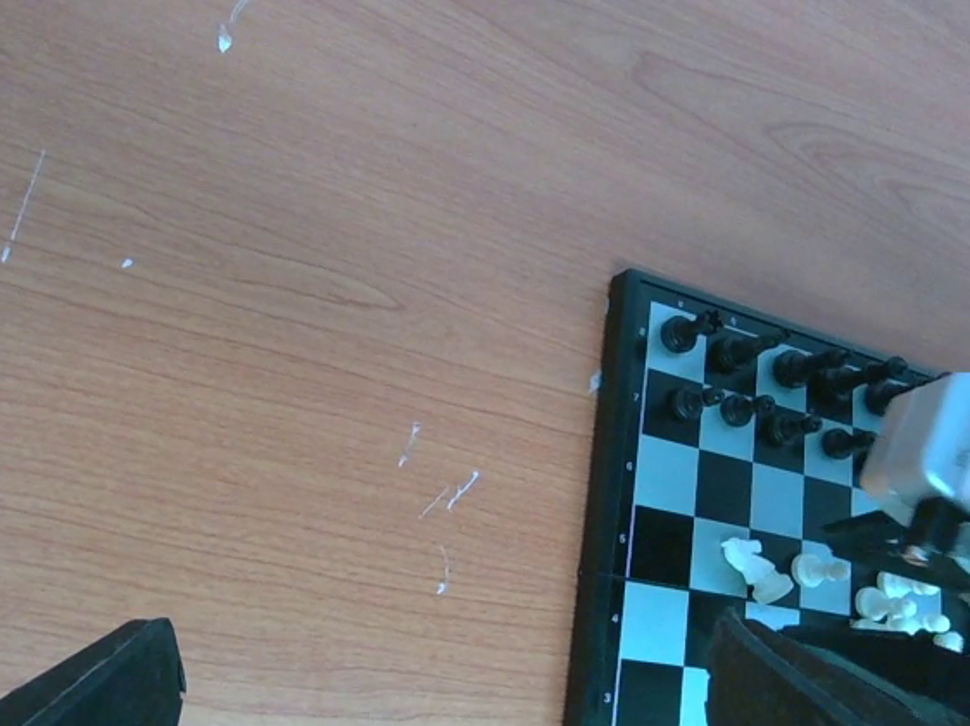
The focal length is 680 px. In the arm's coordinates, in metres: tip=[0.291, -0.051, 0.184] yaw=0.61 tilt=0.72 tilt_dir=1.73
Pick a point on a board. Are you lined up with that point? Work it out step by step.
Board: pixel (677, 487)
Spot straight below the gripper: (282, 595)
Offset right in the picture ≈ 0.169 m
Offset up in the picture ≈ 0.044 m
Picture right, in the arm's axes = (cos(yaw), sin(yaw)) = (cos(0.61), sin(0.61)) = (0.820, 0.573)
Picture up, in the arm's axes = (-sin(yaw), cos(yaw)) = (-0.573, 0.820)
Move = offset right × picture right + offset up × picture up = 0.169 × (0.820, 0.573) + 0.044 × (-0.573, 0.820) = (0.113, 0.133) m
Target = tip + move = (0.291, -0.051) + (0.113, 0.133) = (0.404, 0.082) m
Length of the move = √(0.113² + 0.133²) = 0.175 m
Lined up (within 0.02 m)? 0.175 ≥ 0.02, so no
